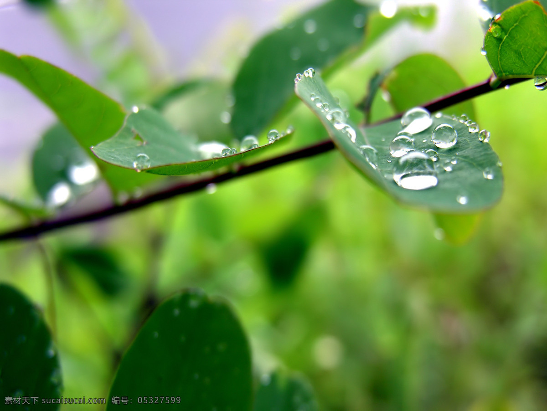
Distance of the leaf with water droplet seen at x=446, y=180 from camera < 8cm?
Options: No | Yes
Yes
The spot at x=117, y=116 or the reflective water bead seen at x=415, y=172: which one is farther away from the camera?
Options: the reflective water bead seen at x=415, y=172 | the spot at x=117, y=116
the spot at x=117, y=116
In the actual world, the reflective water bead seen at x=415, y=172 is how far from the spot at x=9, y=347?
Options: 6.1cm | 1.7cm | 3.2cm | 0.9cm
6.1cm
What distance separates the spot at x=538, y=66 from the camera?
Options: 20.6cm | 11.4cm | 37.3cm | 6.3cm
6.3cm
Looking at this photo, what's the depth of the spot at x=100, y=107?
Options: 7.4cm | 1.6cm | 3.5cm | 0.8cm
7.4cm
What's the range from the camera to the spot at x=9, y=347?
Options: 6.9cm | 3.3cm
6.9cm
